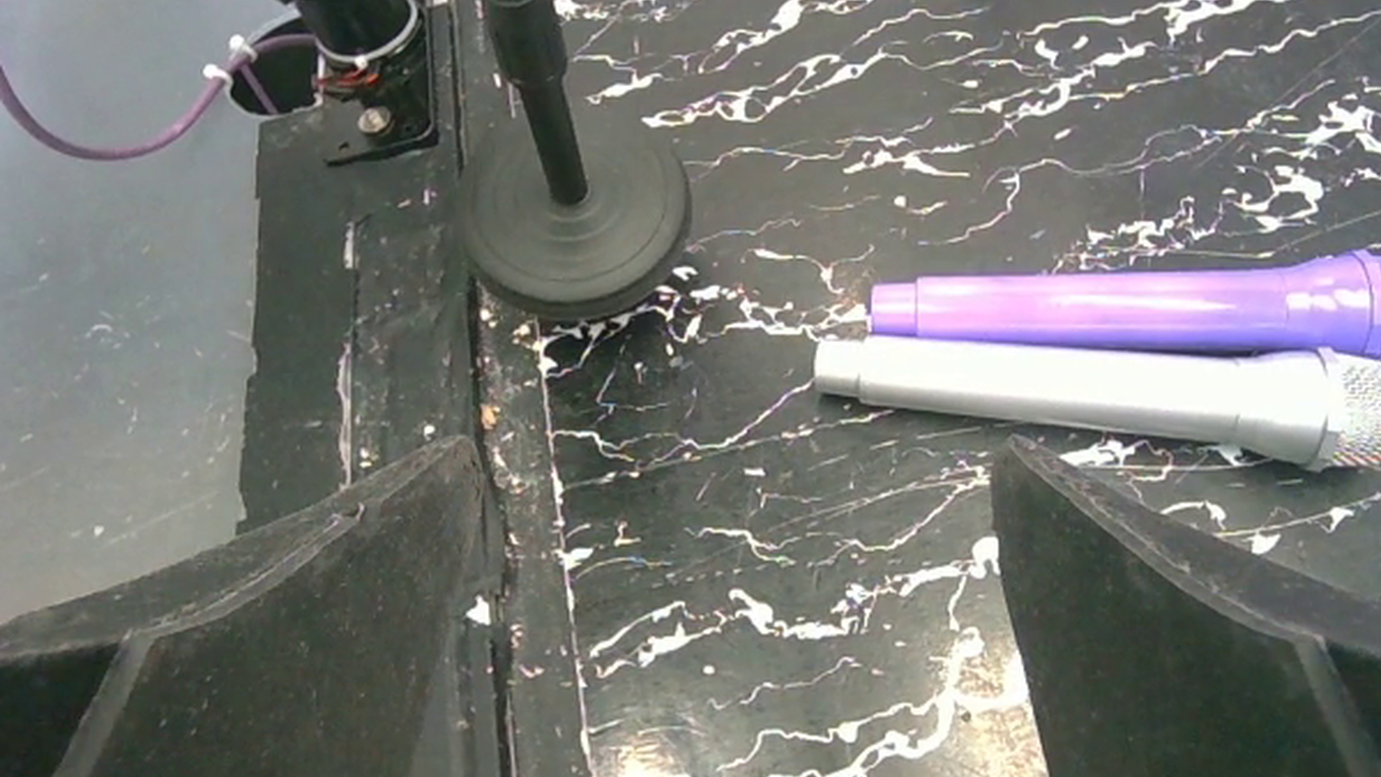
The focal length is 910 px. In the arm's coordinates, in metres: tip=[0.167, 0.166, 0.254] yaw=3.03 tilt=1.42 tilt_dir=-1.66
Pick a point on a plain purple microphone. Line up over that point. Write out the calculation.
Plain purple microphone: pixel (1354, 303)
Where the gripper would land: (808, 713)
Gap right in the image ≈ 0.228 m
Gap up in the image ≈ 0.143 m
Image right, in the arm's axes = (cos(yaw), sin(yaw)) = (cos(3.03), sin(3.03)) = (-0.994, 0.111)
Image up, in the arm's axes = (-sin(yaw), cos(yaw)) = (-0.111, -0.994)
Move = gap right × image right + gap up × image up = 0.228 × (-0.994, 0.111) + 0.143 × (-0.111, -0.994) = (-0.243, -0.117) m
Goal = tip + move = (0.167, 0.166) + (-0.243, -0.117) = (-0.076, 0.049) m
Length of the move = √((-0.243)² + (-0.117)²) = 0.270 m
Lined up to begin with (within 0.02 m)? 0.270 ≥ 0.02, so no
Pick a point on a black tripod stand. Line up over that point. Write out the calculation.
Black tripod stand: pixel (570, 229)
Where the gripper would land: (808, 713)
Gap right in the image ≈ -0.097 m
Gap up in the image ≈ 0.194 m
Image right, in the arm's axes = (cos(yaw), sin(yaw)) = (cos(3.03), sin(3.03)) = (-0.994, 0.111)
Image up, in the arm's axes = (-sin(yaw), cos(yaw)) = (-0.111, -0.994)
Move = gap right × image right + gap up × image up = -0.097 × (-0.994, 0.111) + 0.194 × (-0.111, -0.994) = (0.075, -0.204) m
Goal = tip + move = (0.167, 0.166) + (0.075, -0.204) = (0.242, -0.038) m
Length of the move = √(0.075² + (-0.204)²) = 0.217 m
Lined up to begin with (within 0.02 m)? 0.217 ≥ 0.02, so no
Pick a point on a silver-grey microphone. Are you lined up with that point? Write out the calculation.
Silver-grey microphone: pixel (1319, 411)
Where the gripper would land: (808, 713)
Gap right in the image ≈ 0.201 m
Gap up in the image ≈ 0.097 m
Image right, in the arm's axes = (cos(yaw), sin(yaw)) = (cos(3.03), sin(3.03)) = (-0.994, 0.111)
Image up, in the arm's axes = (-sin(yaw), cos(yaw)) = (-0.111, -0.994)
Move = gap right × image right + gap up × image up = 0.201 × (-0.994, 0.111) + 0.097 × (-0.111, -0.994) = (-0.211, -0.074) m
Goal = tip + move = (0.167, 0.166) + (-0.211, -0.074) = (-0.044, 0.092) m
Length of the move = √((-0.211)² + (-0.074)²) = 0.224 m
Lined up (within 0.02 m)? 0.224 ≥ 0.02, so no
